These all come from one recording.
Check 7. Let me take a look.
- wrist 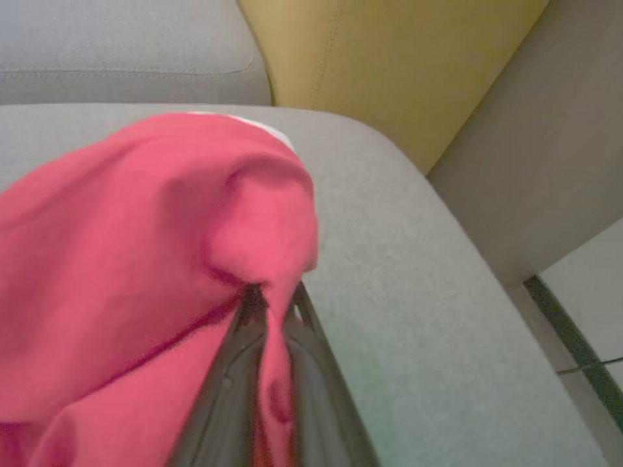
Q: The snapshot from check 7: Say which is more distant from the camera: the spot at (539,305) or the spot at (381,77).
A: The spot at (539,305).
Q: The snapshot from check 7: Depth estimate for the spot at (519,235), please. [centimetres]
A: About 55.2 cm.
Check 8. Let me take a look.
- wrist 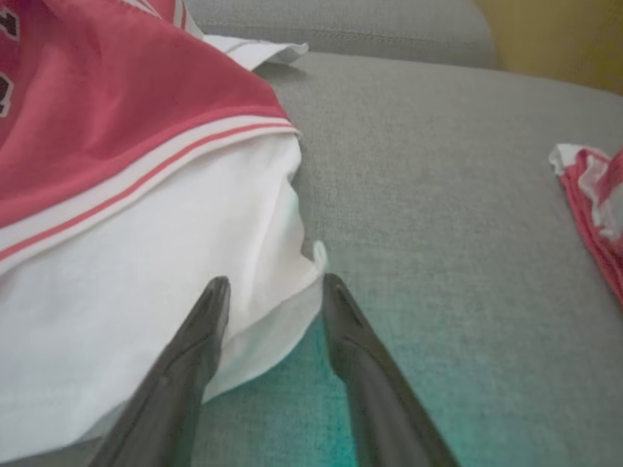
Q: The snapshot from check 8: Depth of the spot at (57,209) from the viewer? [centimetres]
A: About 11.5 cm.
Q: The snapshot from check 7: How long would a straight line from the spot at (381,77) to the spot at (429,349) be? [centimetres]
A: About 34.9 cm.
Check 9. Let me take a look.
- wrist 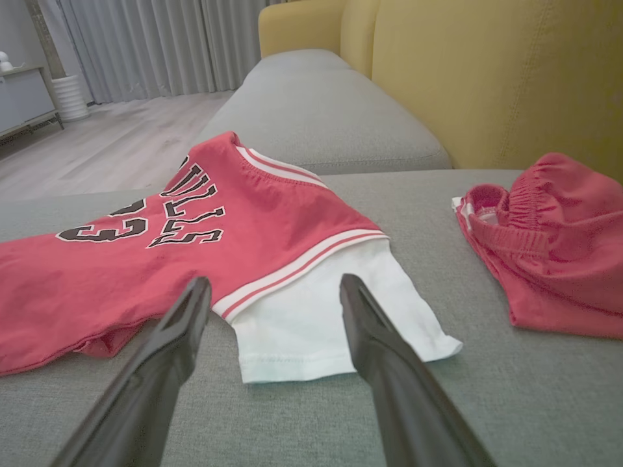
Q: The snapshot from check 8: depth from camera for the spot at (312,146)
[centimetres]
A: About 16.8 cm.
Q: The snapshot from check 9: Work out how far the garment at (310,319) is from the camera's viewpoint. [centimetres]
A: About 21.2 cm.
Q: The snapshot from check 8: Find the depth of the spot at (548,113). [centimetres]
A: About 22.5 cm.
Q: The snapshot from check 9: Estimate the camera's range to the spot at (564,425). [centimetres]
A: About 16.6 cm.
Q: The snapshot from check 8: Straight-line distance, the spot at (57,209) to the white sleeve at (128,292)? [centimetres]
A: About 4.7 cm.
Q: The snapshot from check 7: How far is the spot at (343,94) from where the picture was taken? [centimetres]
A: About 43.7 cm.
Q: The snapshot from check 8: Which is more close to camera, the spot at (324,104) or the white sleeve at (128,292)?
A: The white sleeve at (128,292).
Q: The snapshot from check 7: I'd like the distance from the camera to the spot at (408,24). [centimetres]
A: About 38.7 cm.
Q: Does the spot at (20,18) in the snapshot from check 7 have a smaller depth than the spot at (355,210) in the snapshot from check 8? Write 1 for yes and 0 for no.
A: 0
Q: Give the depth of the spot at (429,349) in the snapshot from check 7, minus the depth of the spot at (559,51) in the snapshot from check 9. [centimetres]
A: -26.5 cm.
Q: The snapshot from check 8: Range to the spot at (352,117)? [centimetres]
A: About 19.1 cm.
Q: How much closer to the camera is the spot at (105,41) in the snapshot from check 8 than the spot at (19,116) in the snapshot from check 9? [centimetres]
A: 192.7 cm.
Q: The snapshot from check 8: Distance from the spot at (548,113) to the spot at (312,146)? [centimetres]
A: About 16.4 cm.
